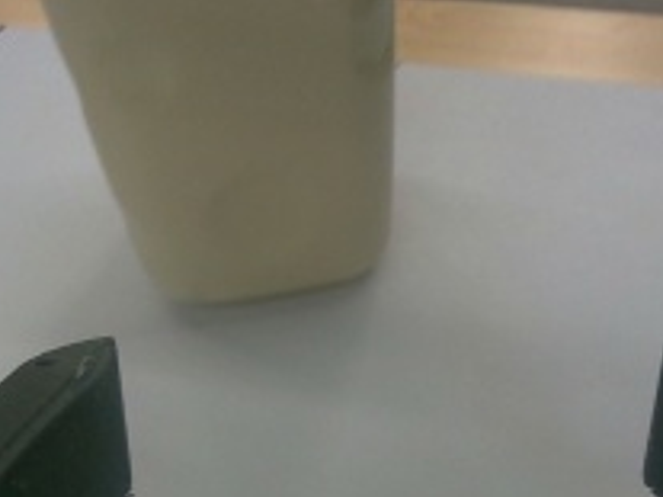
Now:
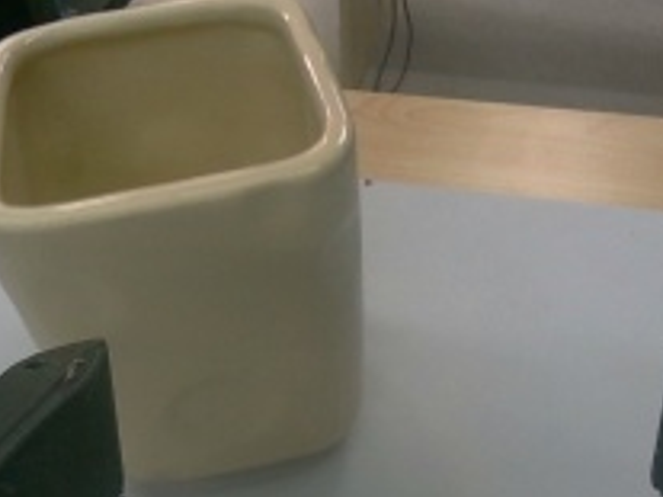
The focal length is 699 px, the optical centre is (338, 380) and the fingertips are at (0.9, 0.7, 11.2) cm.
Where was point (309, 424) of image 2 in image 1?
[340, 249]
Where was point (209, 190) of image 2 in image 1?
out of view
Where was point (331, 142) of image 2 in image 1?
out of view
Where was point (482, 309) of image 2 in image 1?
[505, 171]
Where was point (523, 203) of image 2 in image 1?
[547, 82]
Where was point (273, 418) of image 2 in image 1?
[307, 230]
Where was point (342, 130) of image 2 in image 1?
out of view
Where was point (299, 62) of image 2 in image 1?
out of view
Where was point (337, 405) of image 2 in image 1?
[369, 233]
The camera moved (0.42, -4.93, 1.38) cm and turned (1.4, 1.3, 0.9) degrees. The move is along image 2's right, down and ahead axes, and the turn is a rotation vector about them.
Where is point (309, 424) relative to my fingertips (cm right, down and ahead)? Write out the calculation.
Match in image 1: (340, 249)
Lens distortion: small
With the camera's turn undone = (340, 249) rotated by (-1.4, -1.3, -0.9) degrees = (322, 267)
Parallax in y = 267 − 424 = -157 px
Pixels from centre = 267 − 380 = -113 px
Depth = (focal length × move down − pixels from centre × move ahead) ÷ parallax = (699 × (-4.93) − (-113) × 1.38) ÷ (-157) = (-3446.07 − (-155.94)) ÷ (-157) = -3290.13 ÷ (-157) = 21.0 cm
Right of the camera = (x − centre x) × depth ÷ focal length = (309 − 338) × 21.0 ÷ 699 = -0.9 cm
Down from the camera = (y − centre y) × depth ÷ focal length = (424 − 380) × 21.0 ÷ 699 = 1.3 cm
Offset = (right, down, depth) − fingertips = (-0.9, 1.3, 21.0) − (0.9, 0.7, 11.2) = (-1.8, 0.6, 9.8) cm
Would the fingertips close on that exact spot? no
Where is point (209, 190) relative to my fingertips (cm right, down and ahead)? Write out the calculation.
Match in image 1: out of view, so can't triangulate
Depth by eye ≈ 13.4 cm
Right of the camera = (x − centre x) × depth ÷ focal length = (209 − 338) × 13.4 ÷ 699 = -2.5 cm
Down from the camera = (y − centre y) × depth ÷ focal length = (190 − 380) × 13.4 ÷ 699 = -3.6 cm
Offset = (right, down, depth) − fingertips = (-2.5, -3.6, 13.4) − (0.9, 0.7, 11.2) = (-3.4, -4.3, 2.2) cm
Would the fingertips close on that exact spot? no
